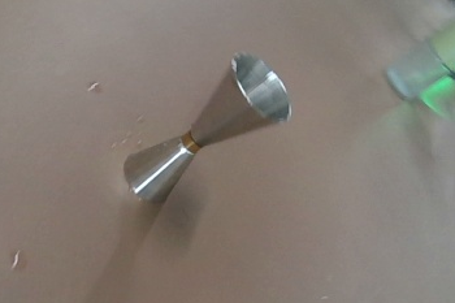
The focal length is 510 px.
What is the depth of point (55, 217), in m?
0.30
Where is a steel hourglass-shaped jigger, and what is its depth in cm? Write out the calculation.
Pixel: (207, 126)
Edges: (142, 200), (276, 73)
Apparent size = √((276 - 142)² + (200 - 73)²) = 185 px
True size ≈ 12.5 cm
Distance = focal length · true size / apparent size = 510 · 12.5 / 185 = 34.5 cm
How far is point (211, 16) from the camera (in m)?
0.55
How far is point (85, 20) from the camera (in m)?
0.41
